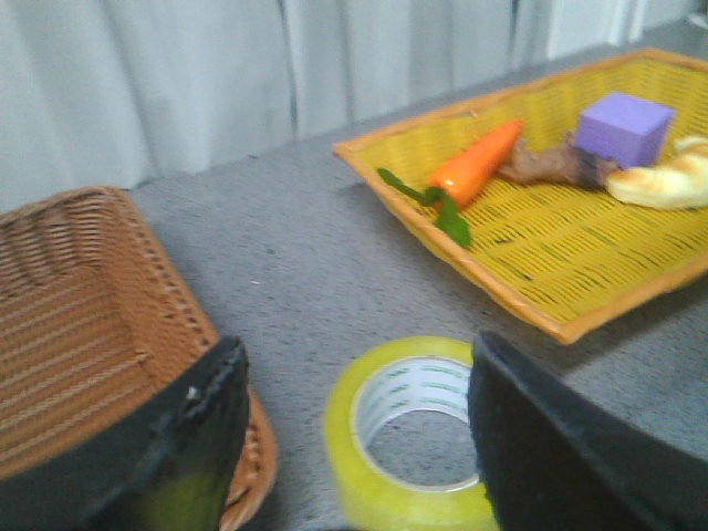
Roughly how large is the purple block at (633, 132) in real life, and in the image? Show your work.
True size ≈ 7.5 cm
Opposite edges: (583, 112), (662, 143)
Size in the image = √((662 - 583)² + (143 - 112)²) = 85 px
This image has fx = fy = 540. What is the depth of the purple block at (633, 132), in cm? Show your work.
Depth = focal length × true size / size in the image = 540 × 7.5 / 85 = 47.6 cm
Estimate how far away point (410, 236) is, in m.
0.488
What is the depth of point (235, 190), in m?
0.574
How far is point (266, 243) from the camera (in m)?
0.497
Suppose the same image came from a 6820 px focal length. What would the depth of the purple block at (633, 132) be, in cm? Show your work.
Depth = focal length × true size / size in the image = 6820 × 7.5 / 85 = 601.8 cm
